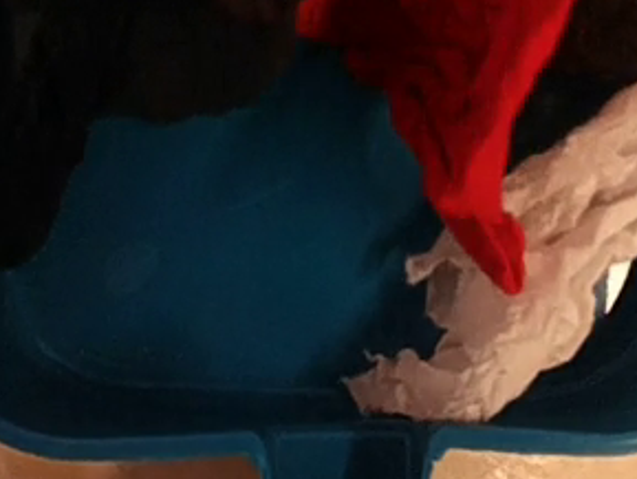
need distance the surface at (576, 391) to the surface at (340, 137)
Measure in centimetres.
About 5.1 centimetres apart.
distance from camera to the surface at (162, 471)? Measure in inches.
The surface at (162, 471) sits about 4.5 inches away.
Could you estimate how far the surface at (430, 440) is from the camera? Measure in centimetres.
8.4 centimetres.
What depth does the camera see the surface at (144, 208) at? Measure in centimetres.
That's 11.2 centimetres.
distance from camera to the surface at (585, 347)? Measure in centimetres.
The surface at (585, 347) sits about 11.5 centimetres away.
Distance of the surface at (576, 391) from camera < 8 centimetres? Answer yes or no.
No.
